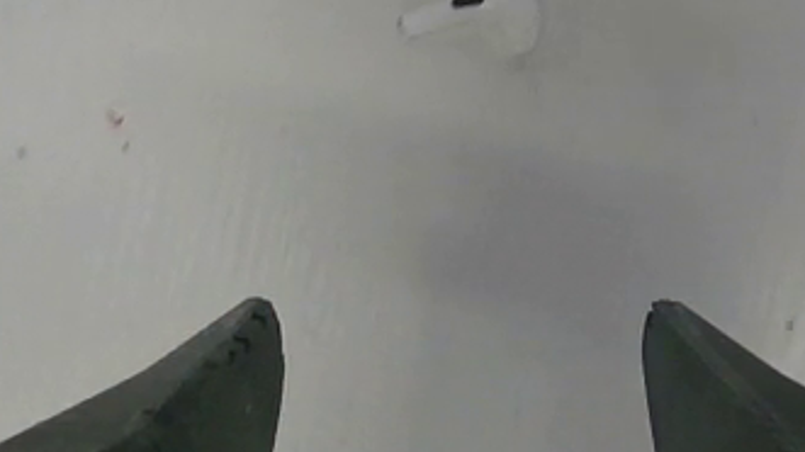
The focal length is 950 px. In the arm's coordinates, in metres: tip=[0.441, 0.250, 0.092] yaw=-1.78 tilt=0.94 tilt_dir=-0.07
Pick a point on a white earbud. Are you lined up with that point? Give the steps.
White earbud: pixel (499, 10)
Where the gripper would land if lowered vertically: (526, 299)
Gap right in the picture ≈ -0.005 m
Gap up in the picture ≈ 0.068 m
Picture right, in the arm's axes = (cos(yaw), sin(yaw)) = (cos(-1.78), sin(-1.78)) = (-0.208, -0.978)
Picture up, in the arm's axes = (-sin(yaw), cos(yaw)) = (0.978, -0.208)
Move = gap right × picture right + gap up × picture up = -0.005 × (-0.208, -0.978) + 0.068 × (0.978, -0.208) = (0.068, -0.009) m
Target = tip + move = (0.441, 0.250) + (0.068, -0.009) = (0.509, 0.241) m
Length of the move = √(0.068² + (-0.009)²) = 0.069 m
Lined up (within 0.02 m)? 0.069 ≥ 0.02, so no
